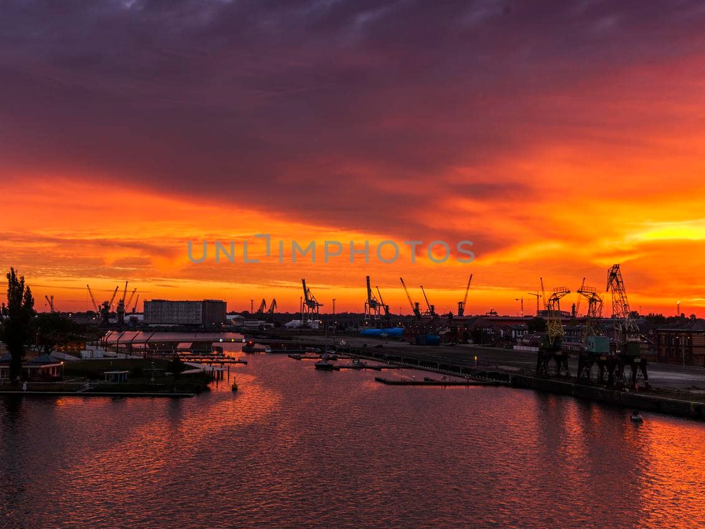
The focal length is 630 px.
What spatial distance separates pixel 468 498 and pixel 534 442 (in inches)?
1014

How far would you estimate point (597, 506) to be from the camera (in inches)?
2034

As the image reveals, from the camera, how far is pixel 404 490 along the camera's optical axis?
54288 millimetres

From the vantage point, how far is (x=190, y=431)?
254 feet

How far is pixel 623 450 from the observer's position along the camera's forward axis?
235 feet

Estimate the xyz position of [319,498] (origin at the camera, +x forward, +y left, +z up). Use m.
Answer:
(51.31, 2.76, -19.01)

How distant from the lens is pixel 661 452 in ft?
232

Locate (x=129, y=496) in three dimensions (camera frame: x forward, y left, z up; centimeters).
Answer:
(5059, 1803, -1882)

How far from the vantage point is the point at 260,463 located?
6194 centimetres

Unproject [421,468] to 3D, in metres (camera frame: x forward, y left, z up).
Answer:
(61.55, -6.58, -19.80)

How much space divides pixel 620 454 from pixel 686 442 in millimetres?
12186

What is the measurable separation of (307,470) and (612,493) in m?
27.0

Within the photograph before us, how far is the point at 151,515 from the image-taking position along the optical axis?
1825 inches

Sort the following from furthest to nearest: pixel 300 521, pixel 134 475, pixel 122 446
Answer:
1. pixel 122 446
2. pixel 134 475
3. pixel 300 521

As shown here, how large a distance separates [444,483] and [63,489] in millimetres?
32615

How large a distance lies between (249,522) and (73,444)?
31.2 m

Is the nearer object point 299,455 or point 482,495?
point 482,495

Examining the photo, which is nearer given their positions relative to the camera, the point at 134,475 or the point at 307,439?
the point at 134,475

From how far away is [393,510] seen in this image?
49132 millimetres

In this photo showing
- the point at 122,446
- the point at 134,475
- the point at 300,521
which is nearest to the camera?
the point at 300,521

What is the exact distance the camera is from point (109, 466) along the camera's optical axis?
5948 centimetres

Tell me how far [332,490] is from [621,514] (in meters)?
22.7

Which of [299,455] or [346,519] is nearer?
[346,519]
